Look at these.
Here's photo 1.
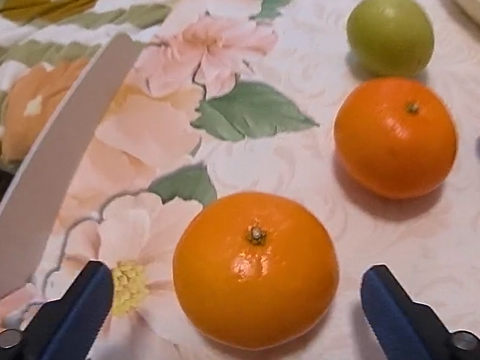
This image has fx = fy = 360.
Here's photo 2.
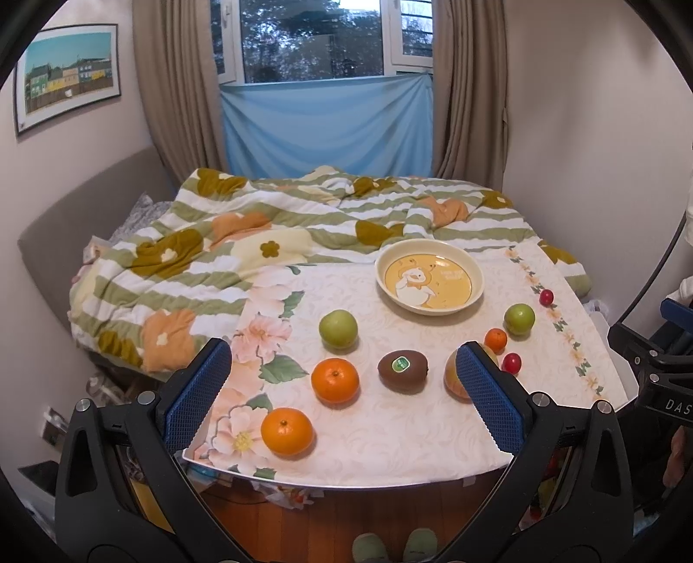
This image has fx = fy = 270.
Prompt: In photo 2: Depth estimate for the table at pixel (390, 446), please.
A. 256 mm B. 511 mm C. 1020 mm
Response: A

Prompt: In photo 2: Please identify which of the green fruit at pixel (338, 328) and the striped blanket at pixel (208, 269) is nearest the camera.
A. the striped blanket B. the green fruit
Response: B

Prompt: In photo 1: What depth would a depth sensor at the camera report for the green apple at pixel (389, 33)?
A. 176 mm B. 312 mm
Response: A

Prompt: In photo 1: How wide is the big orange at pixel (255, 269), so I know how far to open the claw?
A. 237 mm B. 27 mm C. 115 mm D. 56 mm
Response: D

